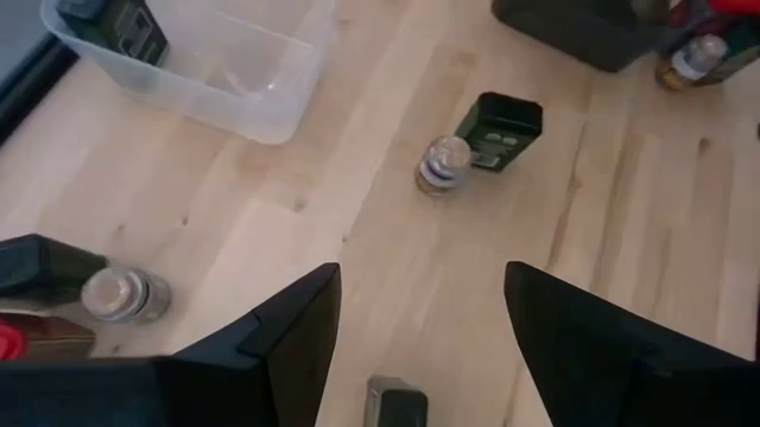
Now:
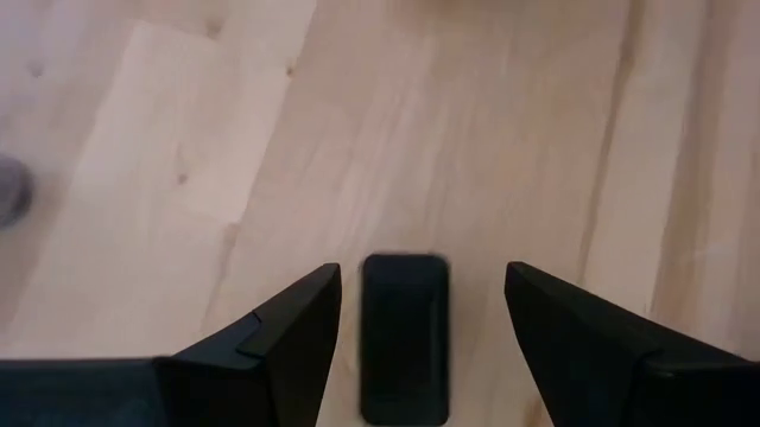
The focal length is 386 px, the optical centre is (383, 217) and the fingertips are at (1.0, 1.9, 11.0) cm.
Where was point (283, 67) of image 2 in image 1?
[340, 236]
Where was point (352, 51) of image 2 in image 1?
[385, 230]
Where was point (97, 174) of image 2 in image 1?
[215, 293]
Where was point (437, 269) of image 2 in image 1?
[421, 401]
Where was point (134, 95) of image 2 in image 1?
[243, 243]
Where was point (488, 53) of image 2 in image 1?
[471, 237]
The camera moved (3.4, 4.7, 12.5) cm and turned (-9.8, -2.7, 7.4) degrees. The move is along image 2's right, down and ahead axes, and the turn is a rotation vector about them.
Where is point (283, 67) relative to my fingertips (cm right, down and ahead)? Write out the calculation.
Match in image 1: (340, 236)
Lens distortion: small
With the camera's turn undone = (340, 236) rotated by (9.8, 2.7, -7.4) degrees = (357, 174)
Parallax in y = 174 - 67 = 107 px
Pixels from centre = 174 - 217 = -43 px
Depth = (focal length * move down - pixels from centre * move ahead) / parallax = (386 * 4.7 - (-43) * 12.5) / 107 = (1814.2 - (-537.5)) / 107 = 2351.7 / 107 = 22.0 cm
Right of the camera = (x - centre x) * depth / focal length = (283 - 383) * 22.0 / 386 = -5.7 cm
Down from the camera = (y - centre y) * depth / focal length = (67 - 217) * 22.0 / 386 = -8.5 cm
Offset = (right, down, depth) - fingertips = (-5.7, -8.5, 22.0) - (1.0, 1.9, 11.0) = (-6.7, -10.4, 11.0) cm
Would the fingertips close on that exact spot? no
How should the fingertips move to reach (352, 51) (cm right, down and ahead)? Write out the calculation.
Match in image 1: (385, 230)
Lens distortion: small
With the camera's turn undone = (385, 230) rotated by (9.8, 2.7, -7.4) degrees = (401, 162)
Parallax in y = 162 - 51 = 111 px
Pixels from centre = 162 - 217 = -55 px
Depth = (focal length * move down - pixels from centre * move ahead) / parallax = (386 * 4.7 - (-55) * 12.5) / 111 = (1814.2 - (-687.5)) / 111 = 2501.7 / 111 = 22.5 cm
Right of the camera = (x - centre x) * depth / focal length = (352 - 383) * 22.5 / 386 = -1.8 cm
Down from the camera = (y - centre y) * depth / focal length = (51 - 217) * 22.5 / 386 = -9.7 cm
Offset = (right, down, depth) - fingertips = (-1.8, -9.7, 22.5) - (1.0, 1.9, 11.0) = (-2.8, -11.6, 11.5) cm
Would the fingertips close on that exact spot? no
